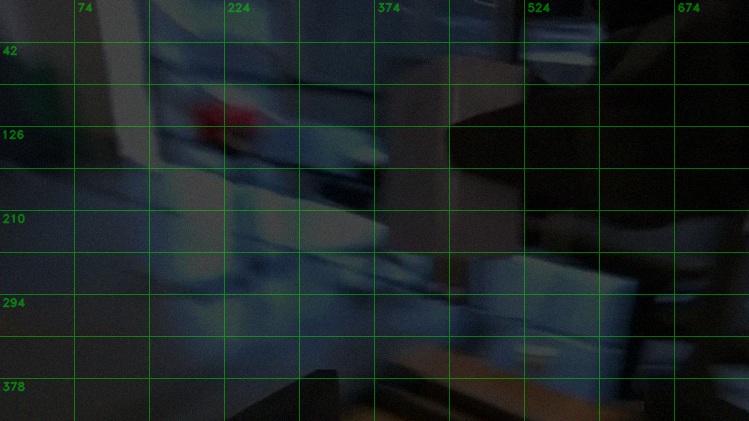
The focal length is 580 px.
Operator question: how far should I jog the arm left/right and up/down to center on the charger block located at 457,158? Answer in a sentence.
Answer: To center the charger block located at 457,158 on the tool axis, the gripper moves 0.2 inches left and 1.4 inches up.
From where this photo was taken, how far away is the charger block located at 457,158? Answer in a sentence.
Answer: The z-distance from the camera to the charger block located at 457,158 is 6.5 inches.
